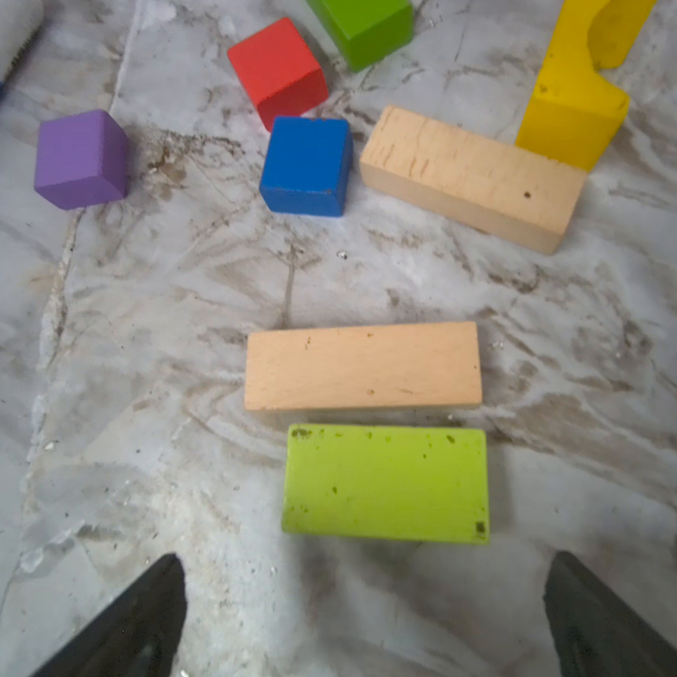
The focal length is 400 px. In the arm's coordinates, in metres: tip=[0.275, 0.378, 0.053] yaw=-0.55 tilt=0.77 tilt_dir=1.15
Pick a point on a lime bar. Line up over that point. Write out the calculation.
Lime bar: pixel (373, 481)
Spot straight below the gripper: (375, 548)
Error right in the image ≈ 0.001 m
Error up in the image ≈ 0.019 m
Image right, in the arm's axes = (cos(yaw), sin(yaw)) = (cos(-0.55), sin(-0.55)) = (0.853, -0.523)
Image up, in the arm's axes = (-sin(yaw), cos(yaw)) = (0.523, 0.853)
Move = error right * image right + error up * image up = 0.001 * (0.853, -0.523) + 0.019 * (0.523, 0.853) = (0.011, 0.016) m
Goal = tip + move = (0.275, 0.378) + (0.011, 0.016) = (0.286, 0.394) m
Length of the move = sqrt(0.011^2 + 0.016^2) = 0.019 m
Lined up to begin with (within 0.02 m)? 0.019 < 0.02, so yes
